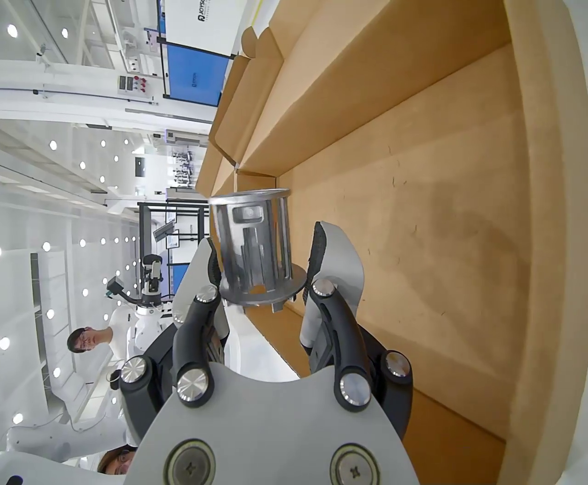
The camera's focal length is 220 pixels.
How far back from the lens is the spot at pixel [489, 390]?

Its depth is about 0.3 feet.

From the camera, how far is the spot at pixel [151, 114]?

11.6 feet or so.

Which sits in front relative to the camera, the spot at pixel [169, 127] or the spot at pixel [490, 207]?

Closer: the spot at pixel [490, 207]

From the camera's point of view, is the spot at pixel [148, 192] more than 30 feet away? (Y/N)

N

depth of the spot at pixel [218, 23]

Approximately 8.6 feet.

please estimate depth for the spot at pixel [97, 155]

It's about 15.4 feet away.

